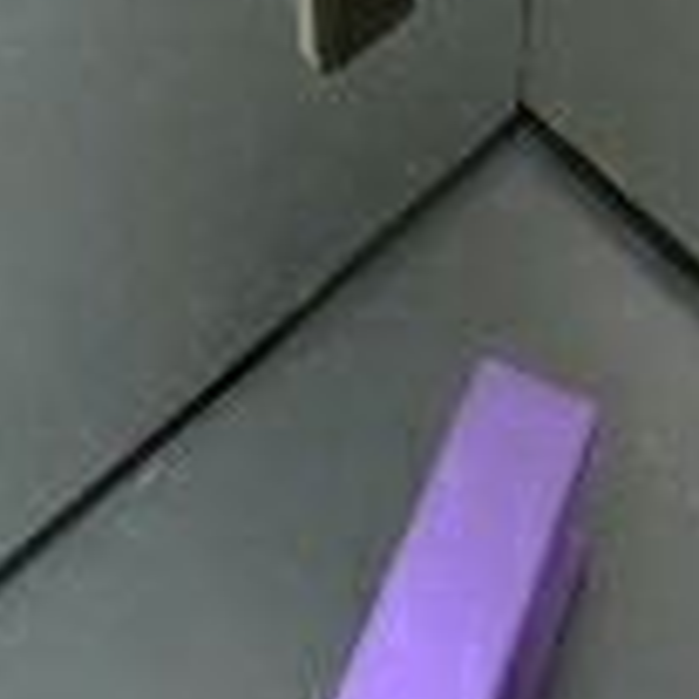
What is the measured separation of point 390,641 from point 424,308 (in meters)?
0.142

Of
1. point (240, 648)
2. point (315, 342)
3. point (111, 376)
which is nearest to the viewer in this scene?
point (240, 648)

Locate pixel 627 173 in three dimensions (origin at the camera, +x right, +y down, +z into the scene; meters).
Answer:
(0.100, -0.048, 0.377)

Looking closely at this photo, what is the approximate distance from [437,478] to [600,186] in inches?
6.31

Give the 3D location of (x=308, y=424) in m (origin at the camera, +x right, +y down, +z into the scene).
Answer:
(-0.013, 0.019, 0.355)

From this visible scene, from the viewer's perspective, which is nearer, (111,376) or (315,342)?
(111,376)

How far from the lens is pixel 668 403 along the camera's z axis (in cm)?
34.2

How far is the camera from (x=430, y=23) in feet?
1.277

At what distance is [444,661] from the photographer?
0.796ft

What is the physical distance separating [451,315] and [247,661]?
0.378 feet

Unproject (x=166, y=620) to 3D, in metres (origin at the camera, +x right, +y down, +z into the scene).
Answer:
(-0.054, 0.061, 0.326)

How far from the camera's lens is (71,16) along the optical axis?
34.1 cm

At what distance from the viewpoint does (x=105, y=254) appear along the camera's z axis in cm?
34.5

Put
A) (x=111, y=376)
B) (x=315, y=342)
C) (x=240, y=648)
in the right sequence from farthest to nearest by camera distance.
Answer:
(x=315, y=342) → (x=111, y=376) → (x=240, y=648)

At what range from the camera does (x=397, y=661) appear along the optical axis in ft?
0.801

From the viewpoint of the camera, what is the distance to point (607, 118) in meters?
0.384

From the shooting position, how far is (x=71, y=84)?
1.119 ft

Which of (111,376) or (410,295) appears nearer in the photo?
(111,376)

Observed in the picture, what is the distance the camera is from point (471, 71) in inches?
15.60

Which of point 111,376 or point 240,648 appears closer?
point 240,648

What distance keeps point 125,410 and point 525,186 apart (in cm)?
15.7

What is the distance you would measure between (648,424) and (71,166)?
0.191m

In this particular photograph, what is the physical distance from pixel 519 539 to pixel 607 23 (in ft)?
0.614
